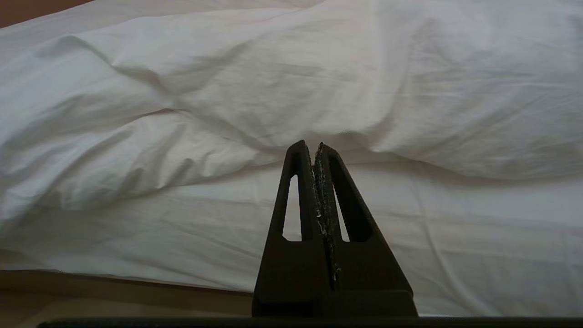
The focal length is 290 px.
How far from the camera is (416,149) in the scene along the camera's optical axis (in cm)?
33.0

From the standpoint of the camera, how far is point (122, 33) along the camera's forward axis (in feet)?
1.21

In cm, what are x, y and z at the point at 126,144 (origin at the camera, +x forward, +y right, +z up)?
(38.6, -21.8, 2.7)

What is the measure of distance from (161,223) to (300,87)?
1.022ft

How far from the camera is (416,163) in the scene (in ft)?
1.34

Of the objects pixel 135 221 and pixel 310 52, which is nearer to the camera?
pixel 310 52

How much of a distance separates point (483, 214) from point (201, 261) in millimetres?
431

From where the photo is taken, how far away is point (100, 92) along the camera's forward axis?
36.1 cm

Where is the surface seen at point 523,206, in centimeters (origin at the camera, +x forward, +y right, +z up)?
(37.7, 29.8, -5.3)

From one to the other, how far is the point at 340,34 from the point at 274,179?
0.21 meters

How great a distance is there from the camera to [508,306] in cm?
42.3

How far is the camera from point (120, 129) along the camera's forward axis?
38.3cm

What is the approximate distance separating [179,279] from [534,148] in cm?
55.9

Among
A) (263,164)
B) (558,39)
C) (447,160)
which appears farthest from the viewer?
(263,164)

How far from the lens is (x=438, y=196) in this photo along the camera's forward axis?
0.39m

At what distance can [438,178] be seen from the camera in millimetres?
400

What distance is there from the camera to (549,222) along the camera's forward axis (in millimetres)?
371

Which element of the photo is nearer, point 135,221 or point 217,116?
point 217,116

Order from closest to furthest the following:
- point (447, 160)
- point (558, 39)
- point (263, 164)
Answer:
1. point (558, 39)
2. point (447, 160)
3. point (263, 164)

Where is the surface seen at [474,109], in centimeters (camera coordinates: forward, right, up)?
(29.1, 18.0, 5.6)

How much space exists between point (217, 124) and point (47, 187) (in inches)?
8.92

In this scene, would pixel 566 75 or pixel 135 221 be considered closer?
pixel 566 75

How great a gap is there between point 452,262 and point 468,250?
2.7 cm
